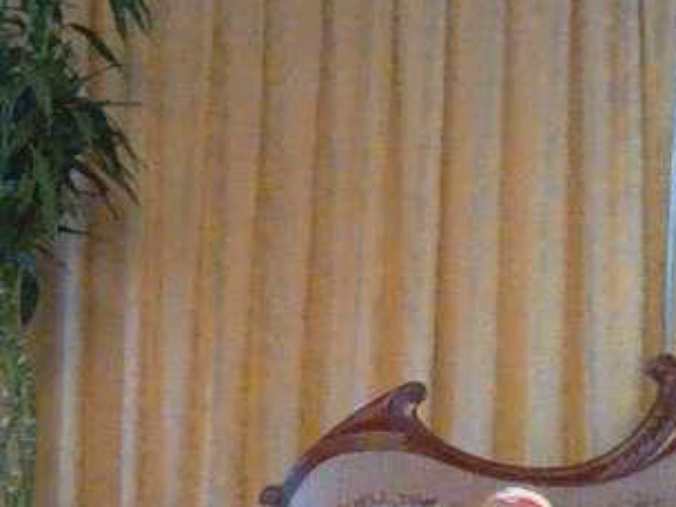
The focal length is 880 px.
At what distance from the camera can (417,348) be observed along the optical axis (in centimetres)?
250.7

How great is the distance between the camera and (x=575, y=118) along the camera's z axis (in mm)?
2559

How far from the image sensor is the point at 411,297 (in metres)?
2.525

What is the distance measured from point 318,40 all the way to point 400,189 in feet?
1.641

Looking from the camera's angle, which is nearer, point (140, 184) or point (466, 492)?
point (466, 492)

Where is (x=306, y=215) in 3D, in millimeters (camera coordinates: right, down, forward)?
(-94, -105, 2578)

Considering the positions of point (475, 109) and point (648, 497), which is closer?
point (648, 497)

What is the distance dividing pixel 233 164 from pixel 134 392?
0.739 meters

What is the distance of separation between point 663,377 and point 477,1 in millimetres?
1217

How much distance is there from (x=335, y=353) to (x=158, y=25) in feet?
3.626

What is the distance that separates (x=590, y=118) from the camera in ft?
8.379

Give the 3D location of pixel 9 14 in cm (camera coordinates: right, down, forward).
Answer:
(-81.2, -59.0, 216.3)

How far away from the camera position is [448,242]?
2.541 meters

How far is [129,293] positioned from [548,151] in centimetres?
127.2

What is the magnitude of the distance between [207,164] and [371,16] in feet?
2.086

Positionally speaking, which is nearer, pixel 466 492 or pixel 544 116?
pixel 466 492

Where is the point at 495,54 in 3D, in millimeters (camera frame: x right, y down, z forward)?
(436, -554, 2593)

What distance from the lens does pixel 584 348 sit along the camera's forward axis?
247.5 centimetres

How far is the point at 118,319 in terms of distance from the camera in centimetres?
257.0

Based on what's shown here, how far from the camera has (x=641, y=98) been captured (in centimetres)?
254.4

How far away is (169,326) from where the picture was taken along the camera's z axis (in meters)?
2.567
